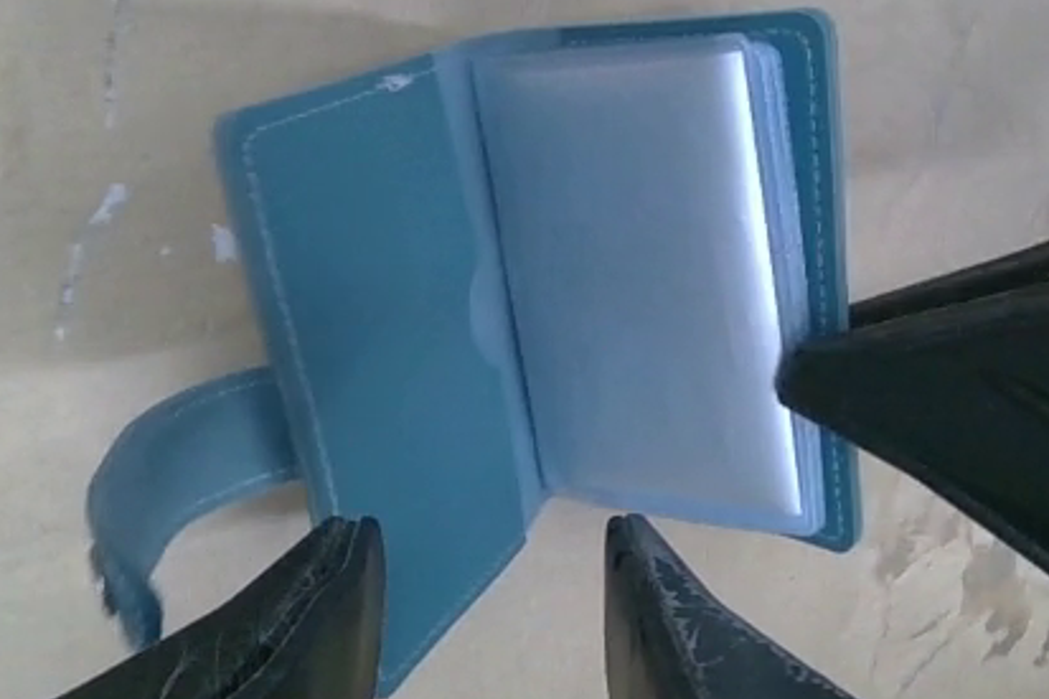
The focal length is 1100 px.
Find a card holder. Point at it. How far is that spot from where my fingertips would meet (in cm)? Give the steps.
Where the fingertips would meet: pixel (490, 541), depth ≈ 14.8 cm
Card holder: pixel (542, 230), depth ≈ 21.5 cm
Ahead = object depth − fingertip depth = 21.5 − 14.8 = 6.7 cm
Right of the fingertips ≈ 0.7 cm
Down from the fingertips ≈ -5.0 cm
Total distance = √(ahead² + right² + down²) = √(6.7² + 0.7² + (-5.0)²) = 8.4 cm
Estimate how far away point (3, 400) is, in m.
0.20
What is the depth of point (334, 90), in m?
0.19
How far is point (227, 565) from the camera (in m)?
0.23
